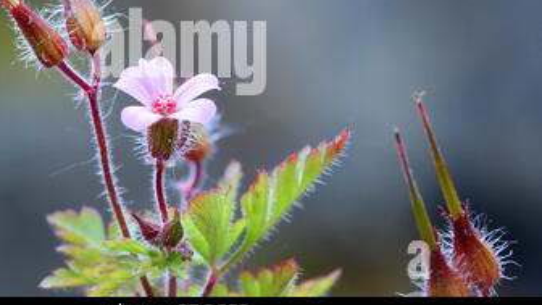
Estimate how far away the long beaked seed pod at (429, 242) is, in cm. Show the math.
Endpoints: (393, 132), (468, 296)
True size ≈ 2.2 cm
Size in pixels = √((468 - 393)² + (296 - 132)²) = 180 px
Focal length ≈ 1990 px
Distance from the camera = focal length · true size / size in pixels = 1990 · 2.2 / 180 = 24.3 cm
